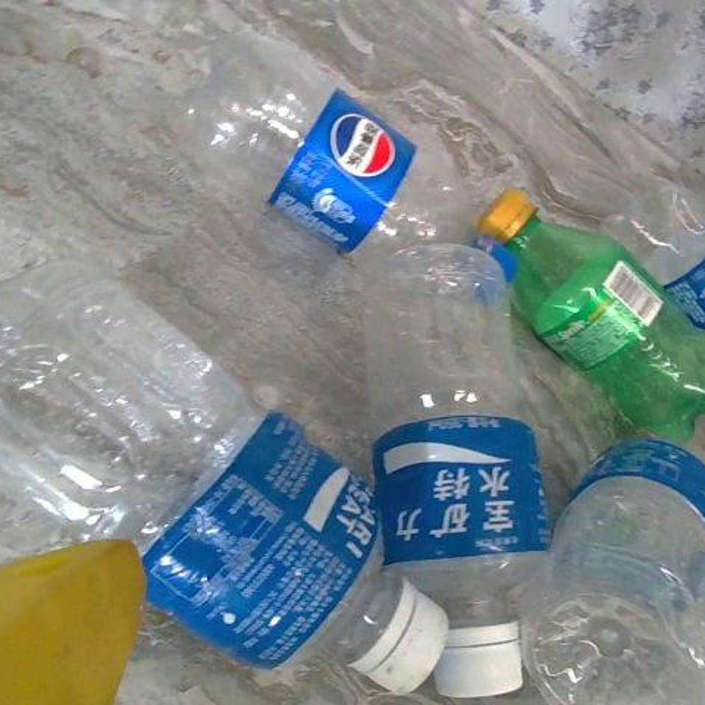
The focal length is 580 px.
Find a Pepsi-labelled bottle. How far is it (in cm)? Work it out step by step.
Pixel: (268, 128)
Edge pixels: (202, 82), (468, 233)
Size in the image = √((468 - 202)² + (233 - 82)²) = 306 px
True size ≈ 12.3 cm
Distance from the camera = focal length · true size / size in the image = 580 · 12.3 / 306 = 23.3 cm
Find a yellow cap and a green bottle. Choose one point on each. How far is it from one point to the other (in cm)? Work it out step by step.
Yellow cap: pixel (508, 213), depth ≈ 28.2 cm
Green bottle: pixel (583, 294), depth ≈ 27.7 cm
Offset across the image ≈ 5.3 cm
Depth offset = 28.2 - 27.7 = 0.5 cm
Total distance = √(offset across the image² + depth offset²) = √(5.3² + 0.5²) = 5.3 cm
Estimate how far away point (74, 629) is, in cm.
7.7
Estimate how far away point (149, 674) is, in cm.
17.7
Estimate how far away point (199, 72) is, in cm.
27.5
